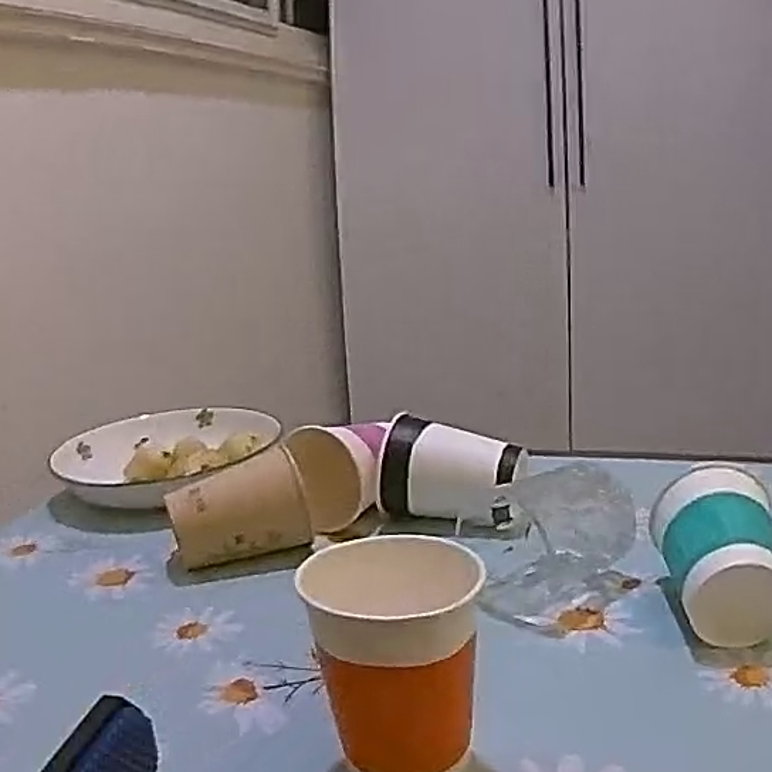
If I drag the orange cup at (x=403, y=700) straight toward the brown paper cup at (x=244, y=507), which way does it move in the image, left or right?
Answer: left
Is it wrong to say that the brown paper cup at (x=244, y=507) sits left of the orange cup at (x=403, y=700) from the camera's point of view?
Answer: no
Using screen coordinates where y increases downward, is the dy needed to move a cursor from the brown paper cup at (x=244, y=507) to the orange cup at (x=403, y=700) negative or positive?
Answer: positive
